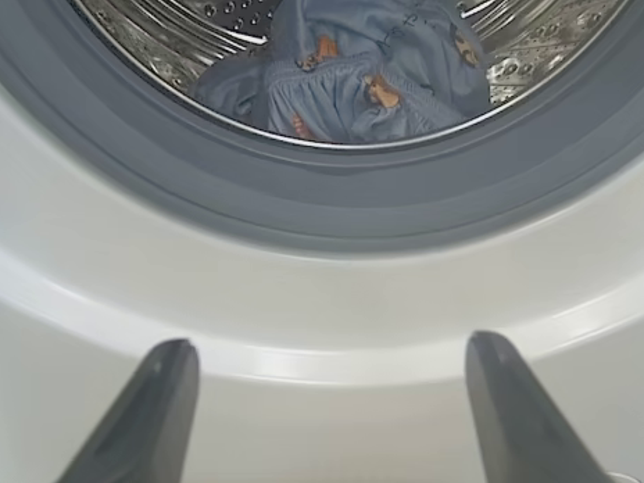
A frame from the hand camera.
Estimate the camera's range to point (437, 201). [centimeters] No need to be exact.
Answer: 31cm
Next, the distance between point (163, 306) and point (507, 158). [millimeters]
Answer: 183mm
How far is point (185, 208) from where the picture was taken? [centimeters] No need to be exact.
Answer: 31cm
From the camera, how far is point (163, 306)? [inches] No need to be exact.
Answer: 14in
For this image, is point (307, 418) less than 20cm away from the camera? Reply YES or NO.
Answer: NO
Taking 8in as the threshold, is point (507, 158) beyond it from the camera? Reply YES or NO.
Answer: YES
